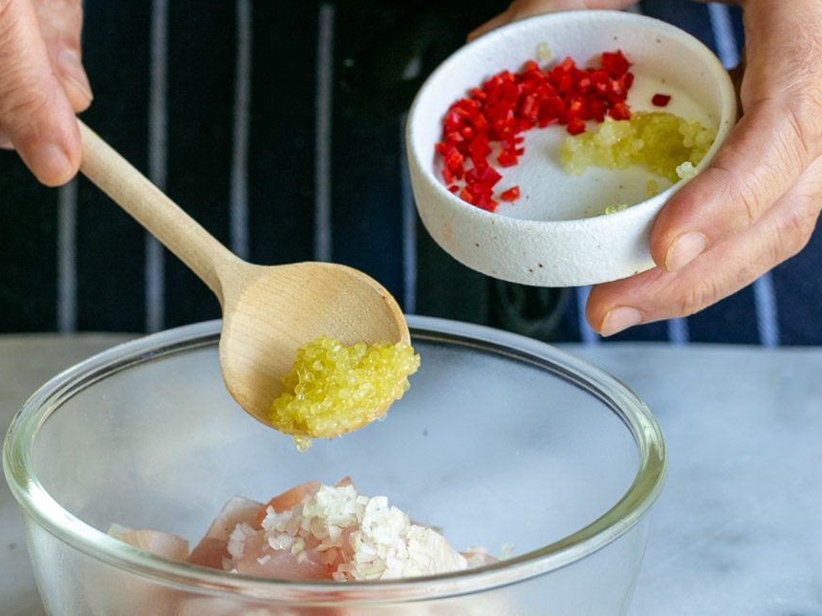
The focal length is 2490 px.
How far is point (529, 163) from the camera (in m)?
0.74
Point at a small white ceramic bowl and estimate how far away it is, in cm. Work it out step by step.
Position in the image: (544, 183)
Opposite edges: (452, 255), (693, 37)
Apparent size = sqrt((693 - 452)^2 + (255 - 37)^2) = 325 px
Actual size: about 9.5 cm
Depth = focal length * actual size / apparent size = 2490 * 9.5 / 325 = 72.8 cm
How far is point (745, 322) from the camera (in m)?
0.98
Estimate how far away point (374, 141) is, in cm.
97.4
